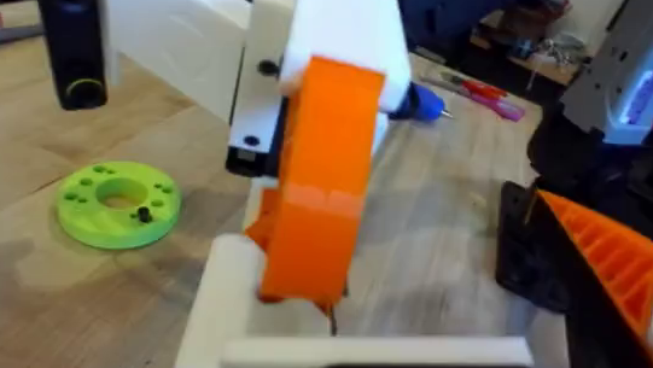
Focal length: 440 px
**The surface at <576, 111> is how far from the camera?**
0.404m

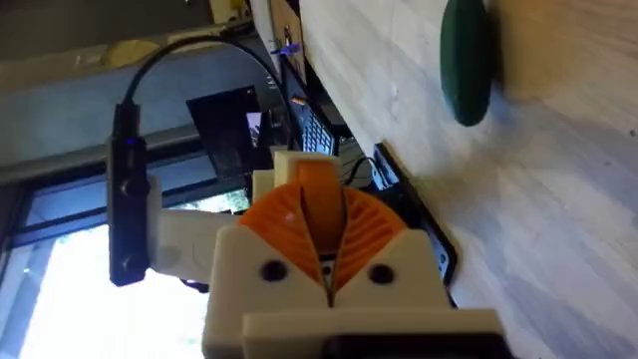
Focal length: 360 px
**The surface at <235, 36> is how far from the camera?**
3.095m

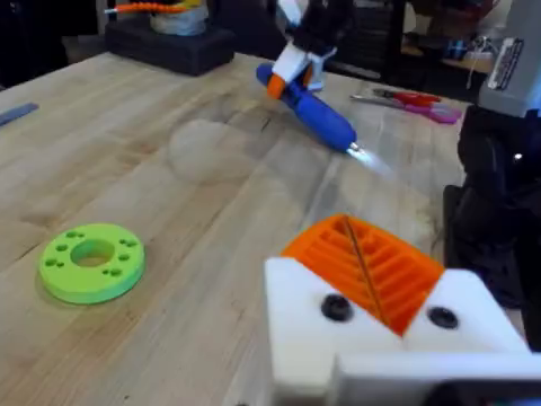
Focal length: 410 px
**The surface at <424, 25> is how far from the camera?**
1.931m

